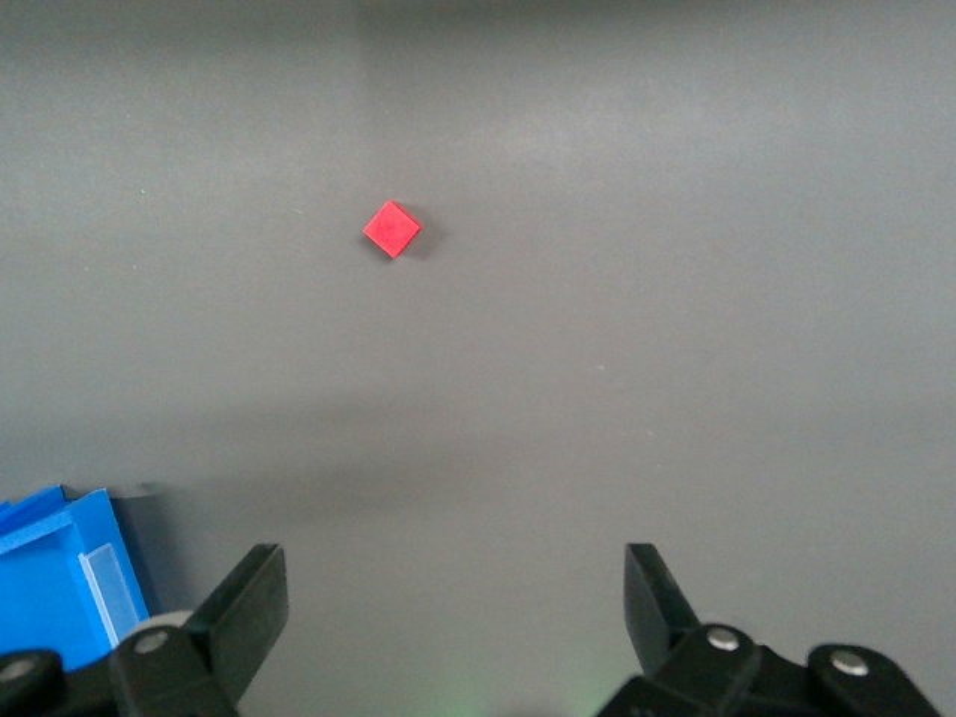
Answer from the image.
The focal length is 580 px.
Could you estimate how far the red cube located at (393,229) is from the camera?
19.6 inches
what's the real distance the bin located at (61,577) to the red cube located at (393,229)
19.4 inches
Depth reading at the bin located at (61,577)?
23.0 inches
